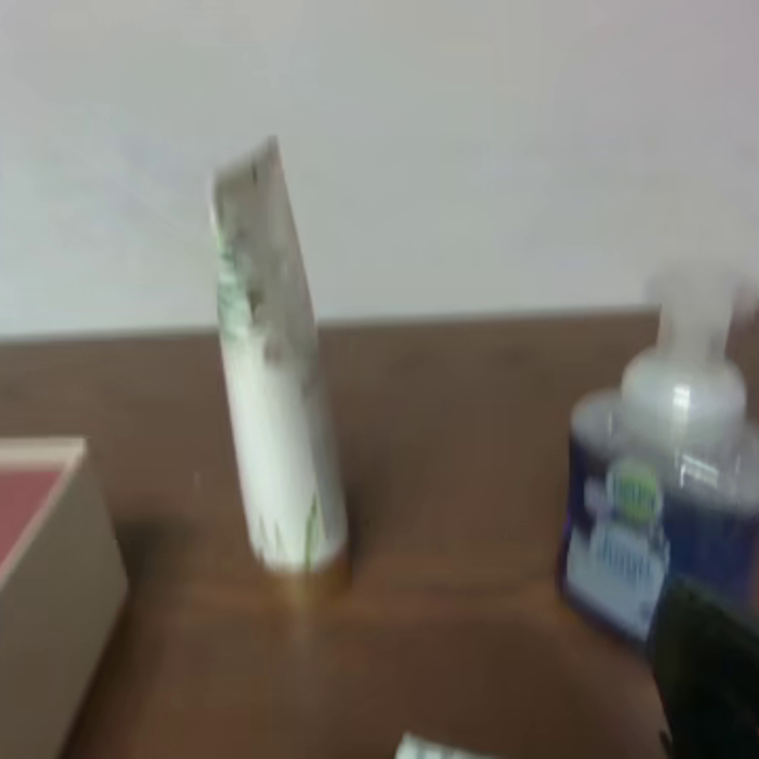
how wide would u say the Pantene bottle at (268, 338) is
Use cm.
3.9 centimetres wide.
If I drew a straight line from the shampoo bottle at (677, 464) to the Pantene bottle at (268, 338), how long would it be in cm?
About 15.6 centimetres apart.
